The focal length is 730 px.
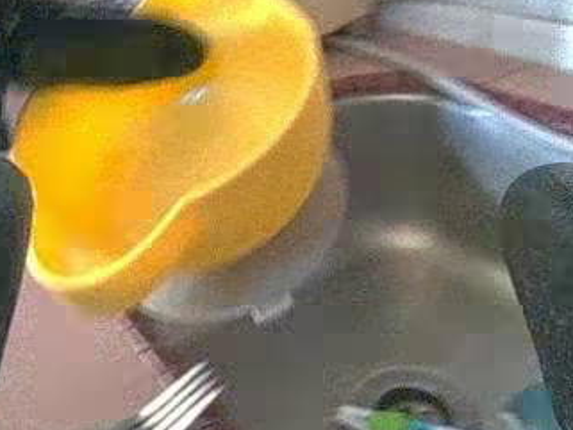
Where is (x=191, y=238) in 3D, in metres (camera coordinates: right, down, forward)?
(-0.027, 0.006, 0.202)

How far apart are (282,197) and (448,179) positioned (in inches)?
15.63

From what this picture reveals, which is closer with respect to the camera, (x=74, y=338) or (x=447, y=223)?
(x=74, y=338)

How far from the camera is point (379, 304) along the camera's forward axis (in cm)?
60.6

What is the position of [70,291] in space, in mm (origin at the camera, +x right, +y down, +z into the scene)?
(-60, 21, 195)

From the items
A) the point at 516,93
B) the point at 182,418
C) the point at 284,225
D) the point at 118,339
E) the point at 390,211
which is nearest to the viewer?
the point at 284,225

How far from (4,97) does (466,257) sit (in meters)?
0.447

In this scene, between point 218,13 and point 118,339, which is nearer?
point 218,13

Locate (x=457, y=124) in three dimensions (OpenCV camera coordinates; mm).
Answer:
(130, -71, 563)

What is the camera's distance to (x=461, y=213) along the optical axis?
23.43 inches

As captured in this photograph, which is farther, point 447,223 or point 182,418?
point 447,223

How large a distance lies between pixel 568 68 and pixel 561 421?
529 mm

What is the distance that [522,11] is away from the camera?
1.920 ft

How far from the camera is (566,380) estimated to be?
0.089m

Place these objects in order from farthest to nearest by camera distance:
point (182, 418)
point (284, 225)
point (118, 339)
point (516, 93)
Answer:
point (516, 93)
point (118, 339)
point (182, 418)
point (284, 225)

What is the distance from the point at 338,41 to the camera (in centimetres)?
67.4

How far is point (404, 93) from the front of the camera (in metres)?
0.592

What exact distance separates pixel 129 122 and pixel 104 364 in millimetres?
116

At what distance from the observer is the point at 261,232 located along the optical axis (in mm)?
219

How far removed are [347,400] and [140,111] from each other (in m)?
0.312

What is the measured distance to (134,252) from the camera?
0.634 ft

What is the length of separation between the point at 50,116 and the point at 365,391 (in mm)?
345

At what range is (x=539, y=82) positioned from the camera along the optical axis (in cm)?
55.5
